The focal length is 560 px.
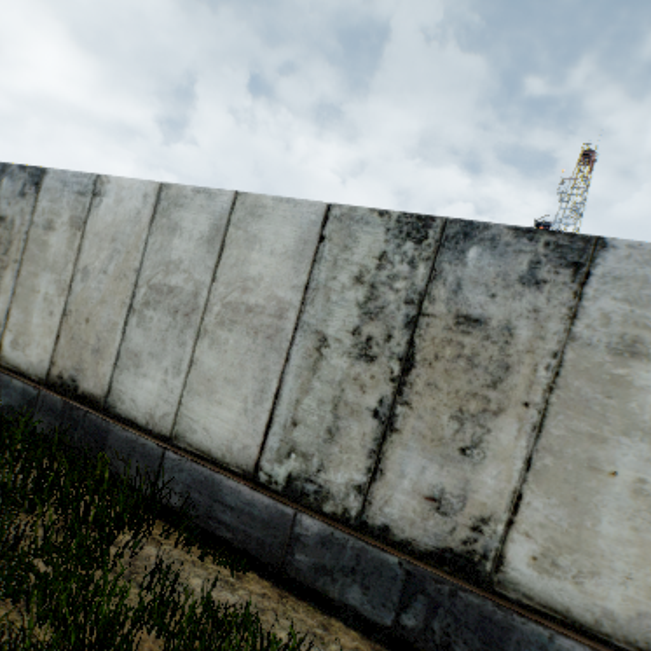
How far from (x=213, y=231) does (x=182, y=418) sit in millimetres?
2152

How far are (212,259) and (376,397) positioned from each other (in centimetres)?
255

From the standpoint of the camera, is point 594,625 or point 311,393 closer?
point 594,625

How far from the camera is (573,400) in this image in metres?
4.41

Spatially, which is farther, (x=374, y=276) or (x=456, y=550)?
(x=374, y=276)

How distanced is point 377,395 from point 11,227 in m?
6.42

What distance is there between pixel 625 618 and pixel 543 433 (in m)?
1.42

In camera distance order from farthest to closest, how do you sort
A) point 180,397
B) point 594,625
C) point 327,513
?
point 180,397, point 327,513, point 594,625

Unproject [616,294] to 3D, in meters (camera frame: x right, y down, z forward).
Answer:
(2.22, -0.22, 4.41)

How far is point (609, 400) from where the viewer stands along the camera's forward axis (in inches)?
169

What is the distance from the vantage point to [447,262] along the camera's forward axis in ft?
16.7

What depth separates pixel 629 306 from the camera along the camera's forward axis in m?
4.35

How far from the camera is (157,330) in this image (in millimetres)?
6581

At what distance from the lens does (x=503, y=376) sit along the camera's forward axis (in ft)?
15.3

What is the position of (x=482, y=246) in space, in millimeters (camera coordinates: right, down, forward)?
(1341, -654, 4955)

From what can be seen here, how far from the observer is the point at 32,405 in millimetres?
7402

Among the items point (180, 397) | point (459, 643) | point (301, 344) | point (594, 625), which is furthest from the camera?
point (180, 397)

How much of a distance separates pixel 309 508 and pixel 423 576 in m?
1.23

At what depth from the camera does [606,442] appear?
4.25 meters

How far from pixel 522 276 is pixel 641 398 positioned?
1298 millimetres

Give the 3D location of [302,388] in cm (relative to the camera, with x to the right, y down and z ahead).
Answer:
(-23, 64, 554)

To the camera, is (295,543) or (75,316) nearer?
(295,543)

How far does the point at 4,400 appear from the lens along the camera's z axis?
771cm
